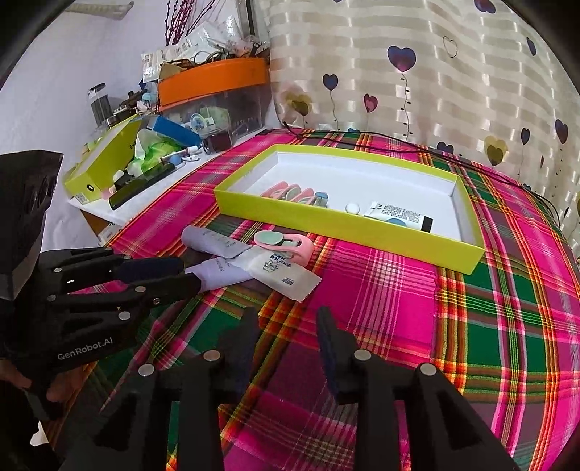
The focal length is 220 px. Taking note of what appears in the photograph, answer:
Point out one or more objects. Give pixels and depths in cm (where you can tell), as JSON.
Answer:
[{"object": "pink clip", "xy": [286, 243], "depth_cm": 18.5}, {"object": "orange-lidded clear bin", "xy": [217, 91]}, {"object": "lime-green shallow box", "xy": [348, 226], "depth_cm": 19.0}, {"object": "white sachet", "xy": [281, 274], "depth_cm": 16.9}]

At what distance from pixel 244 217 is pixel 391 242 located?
157 millimetres

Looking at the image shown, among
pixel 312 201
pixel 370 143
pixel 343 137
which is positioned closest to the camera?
pixel 312 201

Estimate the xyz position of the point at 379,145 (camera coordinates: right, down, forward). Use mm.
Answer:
(190, -225, 392)

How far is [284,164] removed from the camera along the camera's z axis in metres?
0.336

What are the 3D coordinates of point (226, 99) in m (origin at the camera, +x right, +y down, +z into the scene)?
(-0.144, -0.363, 0.415)

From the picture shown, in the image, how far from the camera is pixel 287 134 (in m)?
0.488

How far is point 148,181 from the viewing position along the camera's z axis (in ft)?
1.240

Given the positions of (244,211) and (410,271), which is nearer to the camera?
(410,271)

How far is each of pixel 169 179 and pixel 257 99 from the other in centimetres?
34.6

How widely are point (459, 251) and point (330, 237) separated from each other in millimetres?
122

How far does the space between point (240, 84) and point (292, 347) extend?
52.7cm

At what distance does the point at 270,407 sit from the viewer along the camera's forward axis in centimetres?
11.2

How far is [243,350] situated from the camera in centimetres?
8.6

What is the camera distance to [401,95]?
36.1cm

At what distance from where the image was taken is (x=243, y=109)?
0.482 metres

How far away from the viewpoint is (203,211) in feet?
0.892

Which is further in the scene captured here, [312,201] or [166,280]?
[312,201]
